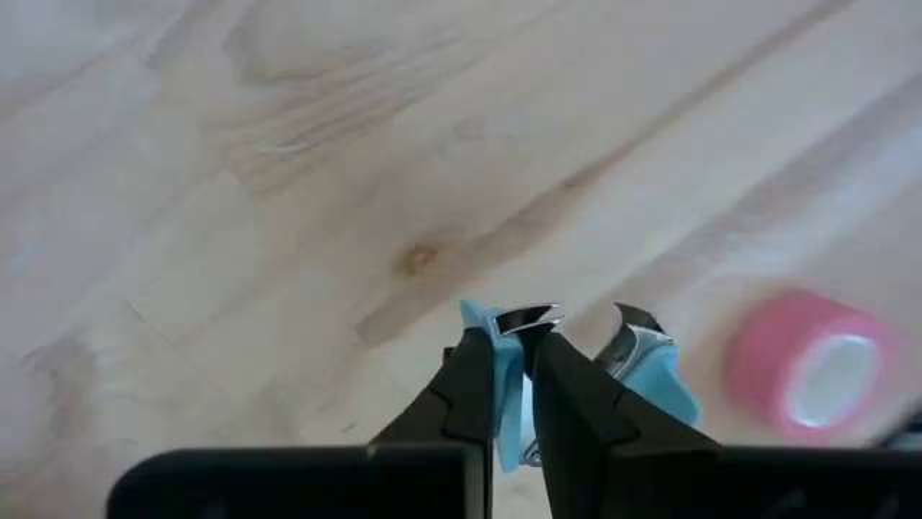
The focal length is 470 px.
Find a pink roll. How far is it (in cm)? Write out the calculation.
Location: (808, 359)
Edge pixels: (766, 418), (848, 307)
Apparent size = sqrt((848 - 766)^2 + (418 - 307)^2) = 138 px
Actual size ≈ 5.5 cm
Depth = focal length * actual size / apparent size = 470 * 5.5 / 138 = 18.7 cm
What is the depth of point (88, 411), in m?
0.135
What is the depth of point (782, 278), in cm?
19.8
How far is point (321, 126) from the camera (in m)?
0.129
